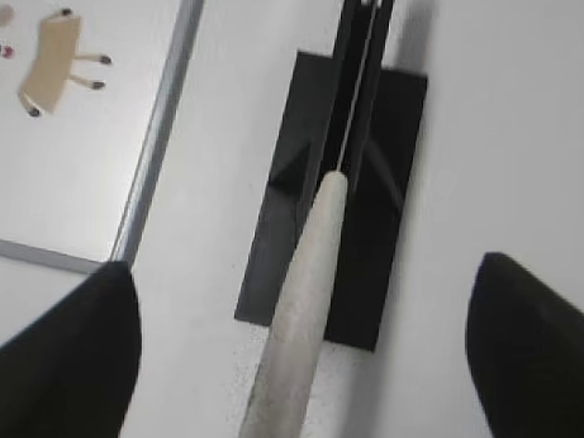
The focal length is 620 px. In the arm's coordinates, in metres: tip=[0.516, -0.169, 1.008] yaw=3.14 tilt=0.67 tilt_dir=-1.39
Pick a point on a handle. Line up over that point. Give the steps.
Handle: at (297, 315)
Where the gripper would land: (356, 316)
Offset right in the image ≈ -0.013 m
Offset up in the image ≈ 0.000 m
Image right, in the arm's axes = (cos(yaw), sin(yaw)) = (cos(3.14), sin(3.14)) = (-1.000, 0.002)
Image up, in the arm's axes = (-sin(yaw), cos(yaw)) = (-0.002, -1.000)
Move = offset right * image right + offset up * image up = -0.013 * (-1.000, 0.002) + 0.000 * (-0.002, -1.000) = (0.013, 0.000) m
Target = tip + move = (0.516, -0.169) + (0.013, 0.000) = (0.529, -0.169) m
Distance to move = sqrt(0.013^2 + 0.000^2) = 0.013 m
Lined up before the move (within 0.02 m)? 0.013 < 0.02, so yes
